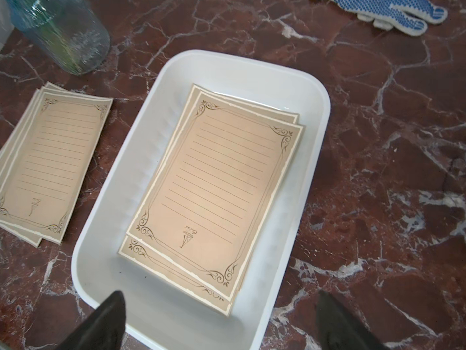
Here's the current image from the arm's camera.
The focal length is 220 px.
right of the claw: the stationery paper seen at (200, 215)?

no

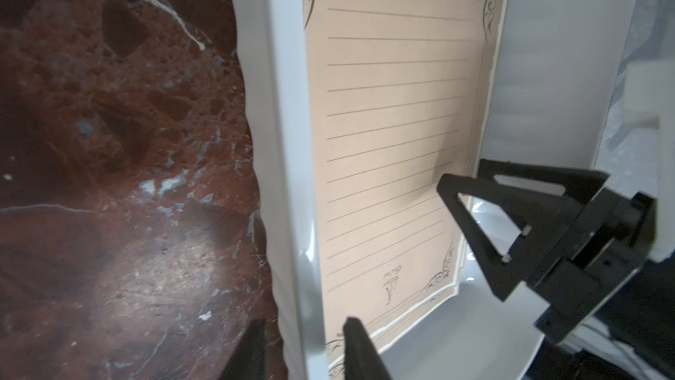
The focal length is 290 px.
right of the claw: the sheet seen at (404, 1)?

yes

